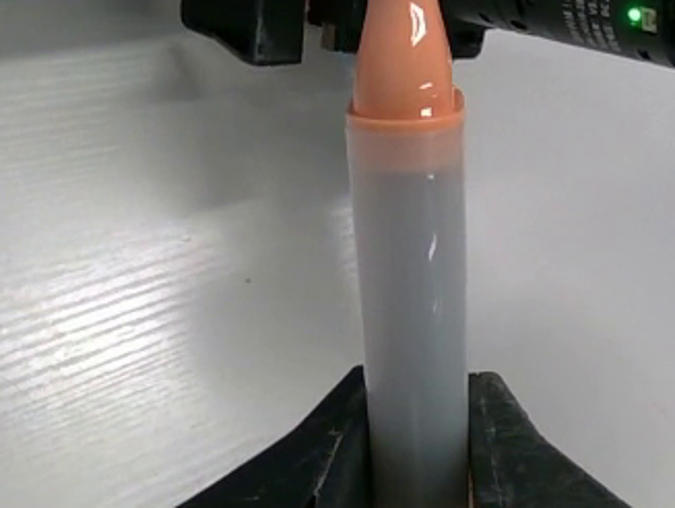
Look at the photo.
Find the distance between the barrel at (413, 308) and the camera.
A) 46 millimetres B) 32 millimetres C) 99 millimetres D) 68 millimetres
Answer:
C)
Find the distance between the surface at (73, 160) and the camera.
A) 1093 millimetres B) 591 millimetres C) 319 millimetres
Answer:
C)
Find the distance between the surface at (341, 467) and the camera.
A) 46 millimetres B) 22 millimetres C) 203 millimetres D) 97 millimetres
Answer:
D)
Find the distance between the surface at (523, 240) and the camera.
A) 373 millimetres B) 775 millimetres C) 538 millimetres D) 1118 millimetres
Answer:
A)
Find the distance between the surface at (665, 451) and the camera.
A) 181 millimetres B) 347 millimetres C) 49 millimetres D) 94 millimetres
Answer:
B)
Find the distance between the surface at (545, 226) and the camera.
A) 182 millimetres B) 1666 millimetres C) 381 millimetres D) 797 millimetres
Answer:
C)
